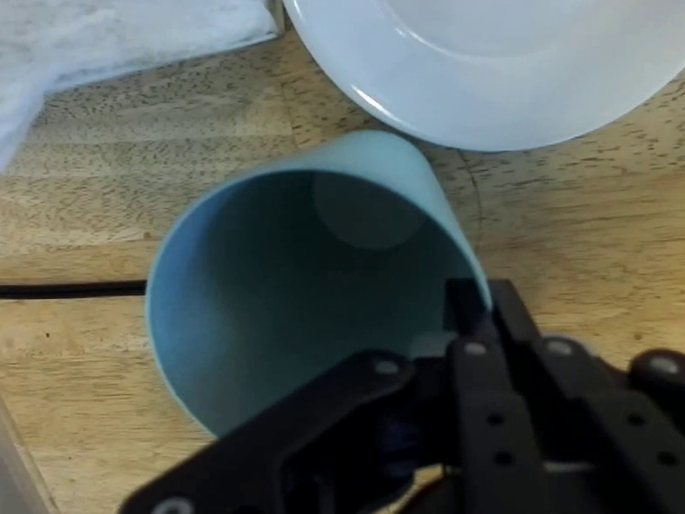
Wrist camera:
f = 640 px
[request] How do the plate seen at (501, 20) and the spot at (155, 168) compare, which is closer to the camera?
[reply] The plate seen at (501, 20) is closer.
[request] depth check: the spot at (466, 220) vs the spot at (320, 397), which is farther
[reply] My answer is the spot at (466, 220).
[request] camera distance: the spot at (594, 464) less than the spot at (38, 20)? True or false?
[reply] true
[request] Estimate the real-world distance between the plate seen at (501, 20) and the spot at (320, 397). Roughly is fine.
[reply] My estimate is 0.18m.
[request] So is the spot at (149, 27) further from the camera than 0.4m, would you say? True or false?
[reply] false
[request] i need the depth for the spot at (93, 49)
Roughly is fine.
[reply] 0.14m, roughly.
[request] How far do you reckon the spot at (93, 49) is from the spot at (594, 464)? Roughly is fine.
[reply] Best guess: 0.13m.
